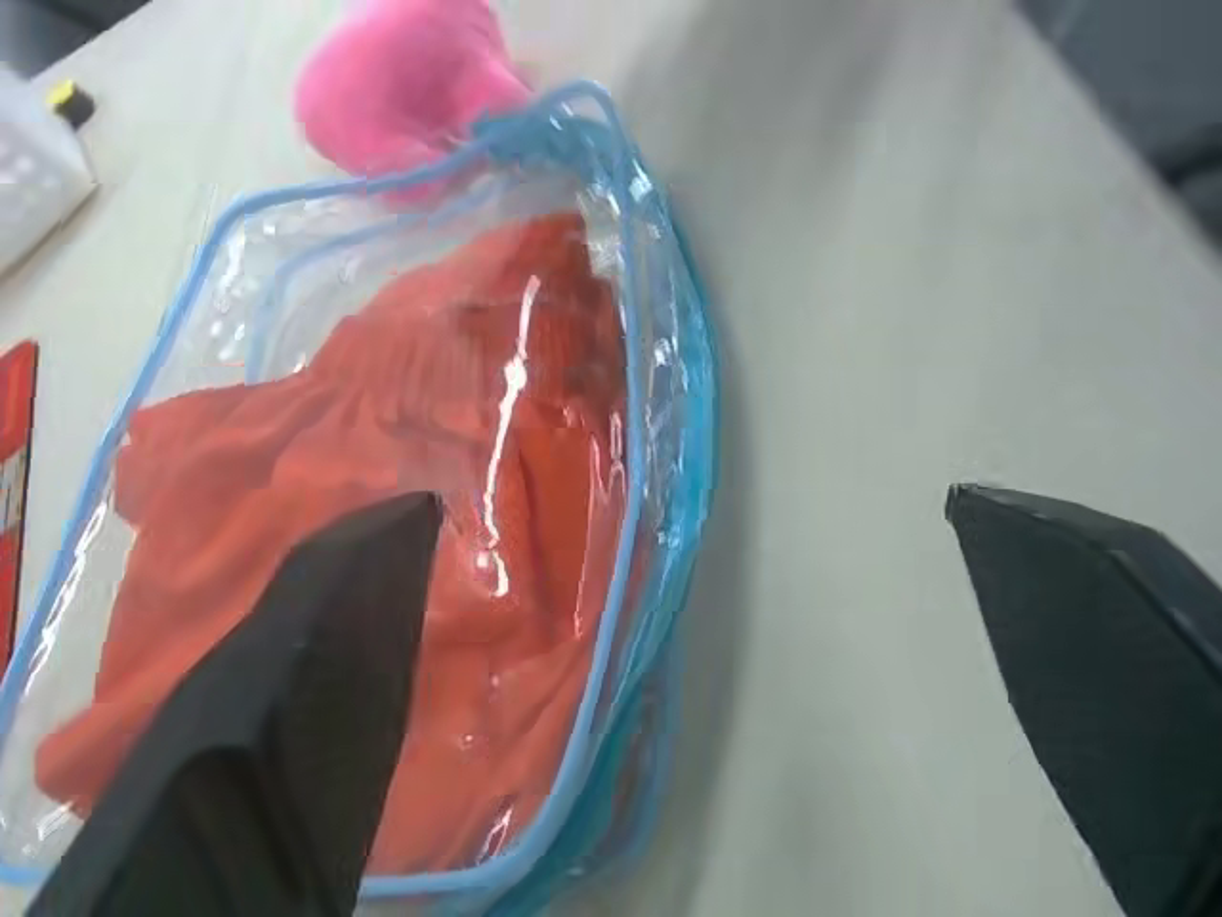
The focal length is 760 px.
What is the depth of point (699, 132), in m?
0.282
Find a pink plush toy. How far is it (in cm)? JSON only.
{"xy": [392, 90], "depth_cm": 29.5}
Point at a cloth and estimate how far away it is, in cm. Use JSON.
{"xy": [472, 386], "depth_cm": 19.9}
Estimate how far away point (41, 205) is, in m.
0.514
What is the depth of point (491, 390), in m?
0.196
